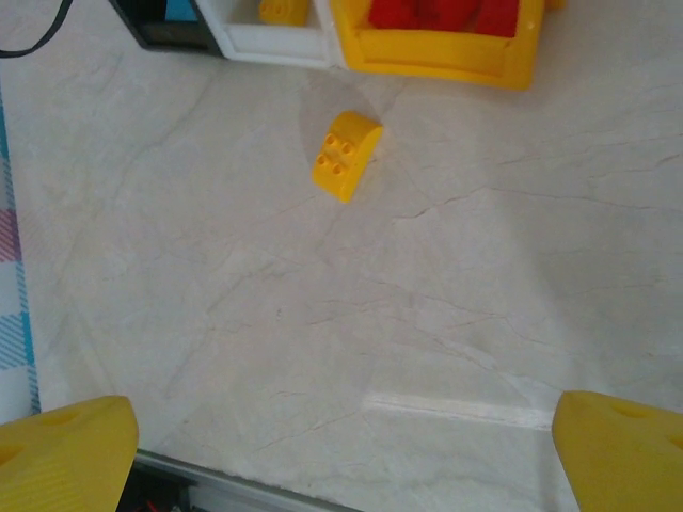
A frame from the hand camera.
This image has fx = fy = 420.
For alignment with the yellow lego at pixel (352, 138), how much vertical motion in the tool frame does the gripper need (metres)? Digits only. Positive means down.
-0.017
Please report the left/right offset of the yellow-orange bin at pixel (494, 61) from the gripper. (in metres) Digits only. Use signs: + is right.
+0.084
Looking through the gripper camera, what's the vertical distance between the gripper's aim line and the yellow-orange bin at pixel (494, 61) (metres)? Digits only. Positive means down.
-0.068
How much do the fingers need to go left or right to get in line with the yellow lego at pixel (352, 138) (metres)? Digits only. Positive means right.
+0.009
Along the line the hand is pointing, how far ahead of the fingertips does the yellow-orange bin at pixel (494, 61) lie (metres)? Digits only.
0.185
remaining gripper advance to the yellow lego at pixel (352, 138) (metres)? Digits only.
0.240
